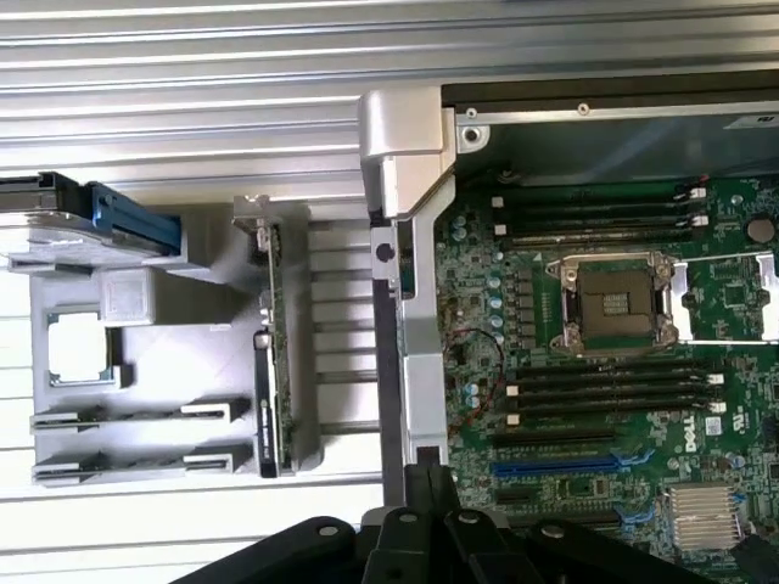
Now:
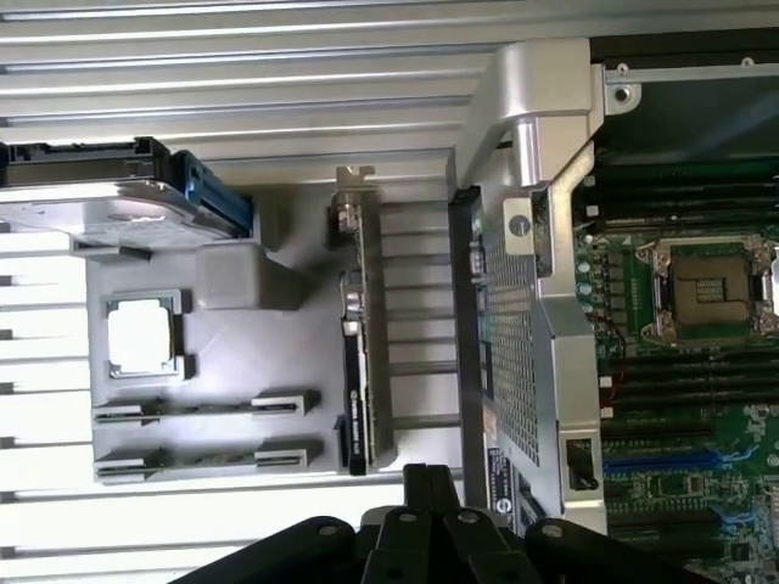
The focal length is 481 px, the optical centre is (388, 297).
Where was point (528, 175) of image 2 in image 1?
[390, 208]
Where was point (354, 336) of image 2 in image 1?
[265, 349]
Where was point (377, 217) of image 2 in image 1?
[305, 234]
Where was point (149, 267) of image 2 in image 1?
[89, 281]
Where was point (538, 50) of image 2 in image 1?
[394, 96]
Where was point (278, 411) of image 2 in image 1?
[206, 418]
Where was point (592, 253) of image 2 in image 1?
[504, 269]
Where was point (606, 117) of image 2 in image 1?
[458, 155]
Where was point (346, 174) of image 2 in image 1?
[243, 202]
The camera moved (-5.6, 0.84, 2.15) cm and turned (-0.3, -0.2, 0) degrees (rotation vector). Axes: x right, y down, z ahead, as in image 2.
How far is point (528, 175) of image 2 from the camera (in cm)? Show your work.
In image 1: (390, 208)
Lens distortion: small
Without the rotation = (390, 208) rotated by (0.3, 0.2, 0) degrees = (392, 205)
Shift in x = 392 − 528 = -136 px
Pixels from centre = 392 − 388 = 4 px
Depth = (focal length × move right − pixels from centre × move ahead) / shift = (481 × (-5.6) − 4 × 2.15) / (-136) = (-2693.6 − 8.6) / (-136) = -2702.2 / (-136) = 19.9 cm
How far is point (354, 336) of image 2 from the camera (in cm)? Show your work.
In image 1: (265, 349)
Lens distortion: small
Without the rotation = (265, 349) rotated by (0.3, 0.2, 0) degrees = (267, 346)
Shift in x = 267 − 354 = -87 px
Pixels from centre = 267 − 388 = -121 px
Depth = (focal length × move right − pixels from centre × move ahead) / shift = (481 × (-5.6) − (-121) × 2.15) / (-87) = (-2693.6 − (-260.15)) / (-87) = -2433.45 / (-87) = 28.0 cm
